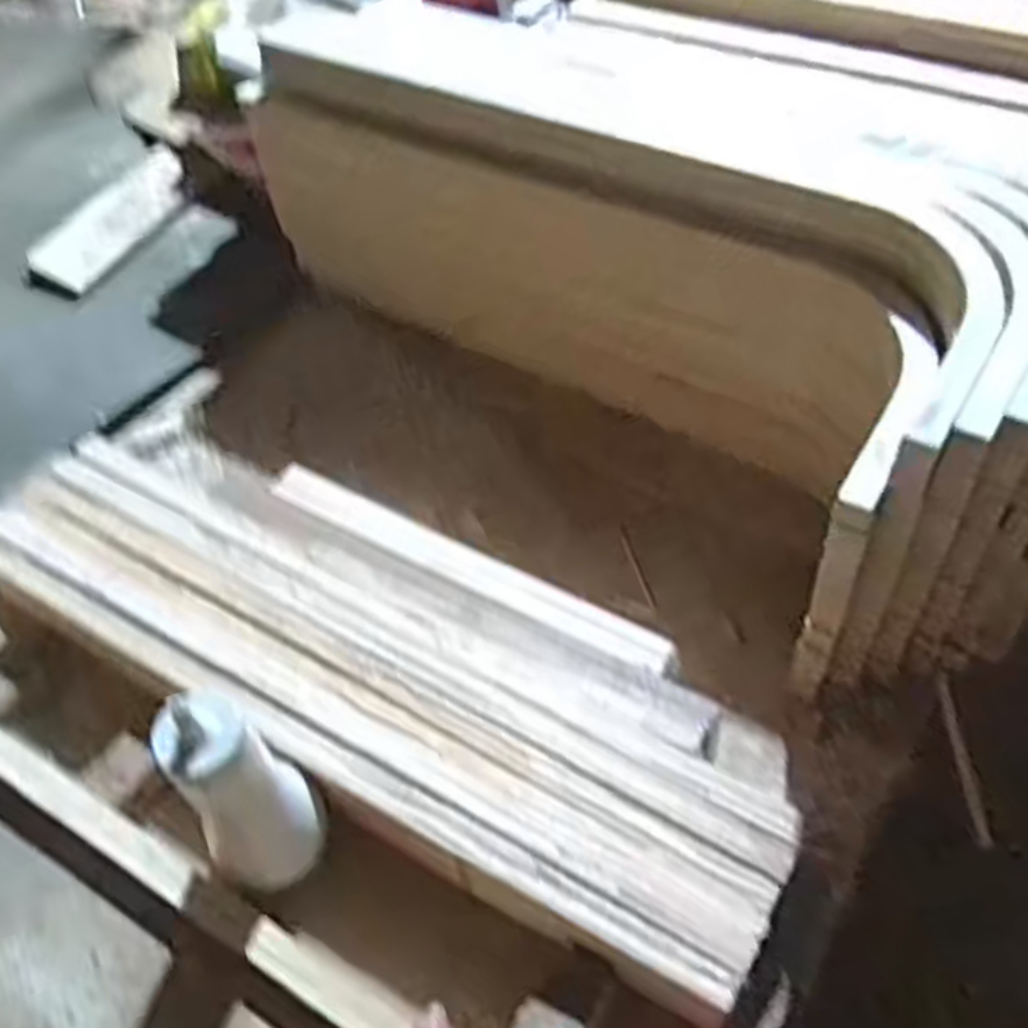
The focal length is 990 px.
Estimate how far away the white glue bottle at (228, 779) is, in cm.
53.3
